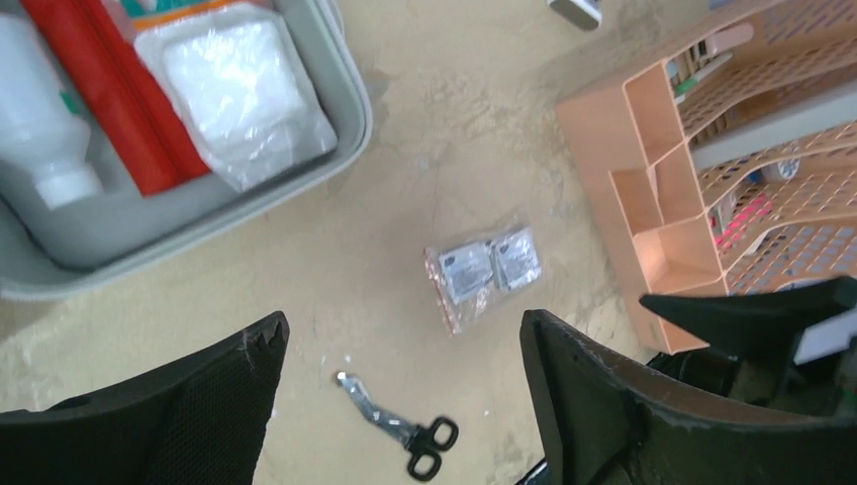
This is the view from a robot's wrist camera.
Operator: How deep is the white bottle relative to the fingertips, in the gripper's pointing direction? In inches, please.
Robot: 4.8 inches
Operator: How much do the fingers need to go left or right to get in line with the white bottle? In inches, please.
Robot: 8.1 inches to the left
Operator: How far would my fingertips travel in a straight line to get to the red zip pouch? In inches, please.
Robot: 10.0 inches
